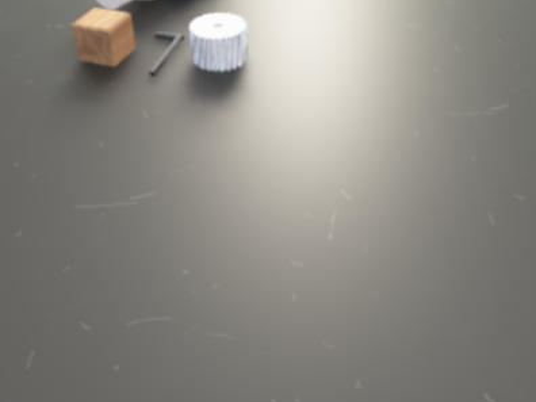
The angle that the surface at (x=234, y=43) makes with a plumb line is 1 degree.
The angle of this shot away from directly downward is 50 degrees.
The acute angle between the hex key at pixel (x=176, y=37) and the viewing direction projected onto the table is 15 degrees.
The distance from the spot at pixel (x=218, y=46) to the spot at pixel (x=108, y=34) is 65 mm.
